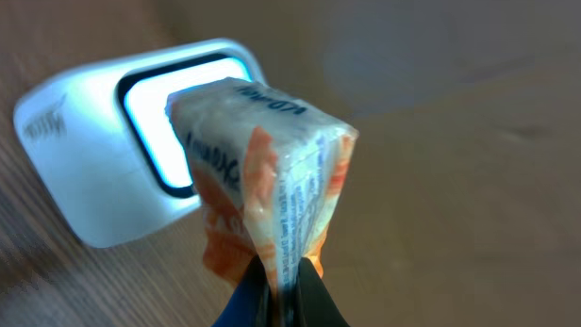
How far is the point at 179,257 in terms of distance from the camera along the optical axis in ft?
0.74

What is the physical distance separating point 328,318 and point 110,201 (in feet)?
0.44

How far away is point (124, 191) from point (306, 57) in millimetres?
157

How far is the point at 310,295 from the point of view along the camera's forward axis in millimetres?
68

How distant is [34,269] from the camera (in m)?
0.16

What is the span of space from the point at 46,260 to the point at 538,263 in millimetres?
313

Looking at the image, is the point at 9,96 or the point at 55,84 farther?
the point at 9,96

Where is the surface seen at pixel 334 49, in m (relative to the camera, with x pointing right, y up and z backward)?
(0.032, 0.083, -0.220)

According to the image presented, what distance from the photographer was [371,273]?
0.962 feet

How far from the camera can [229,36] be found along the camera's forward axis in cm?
25.7

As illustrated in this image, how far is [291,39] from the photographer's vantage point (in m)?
0.23

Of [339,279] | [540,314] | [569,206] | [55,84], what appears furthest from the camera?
[339,279]

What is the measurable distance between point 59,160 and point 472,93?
0.24 meters

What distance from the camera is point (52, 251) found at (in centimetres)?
16.6

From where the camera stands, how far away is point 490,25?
172 mm

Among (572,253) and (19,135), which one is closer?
(19,135)

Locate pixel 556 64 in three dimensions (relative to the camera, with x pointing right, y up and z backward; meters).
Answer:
(0.146, 0.054, -0.166)

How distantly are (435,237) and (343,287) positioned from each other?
4.69 inches

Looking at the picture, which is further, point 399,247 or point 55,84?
point 399,247

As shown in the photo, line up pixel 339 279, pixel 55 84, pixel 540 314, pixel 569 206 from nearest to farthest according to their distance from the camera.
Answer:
1. pixel 55 84
2. pixel 569 206
3. pixel 540 314
4. pixel 339 279

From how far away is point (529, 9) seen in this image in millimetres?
161

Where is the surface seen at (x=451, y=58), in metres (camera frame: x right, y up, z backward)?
(0.100, 0.065, -0.188)

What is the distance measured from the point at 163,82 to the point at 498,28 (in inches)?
7.40
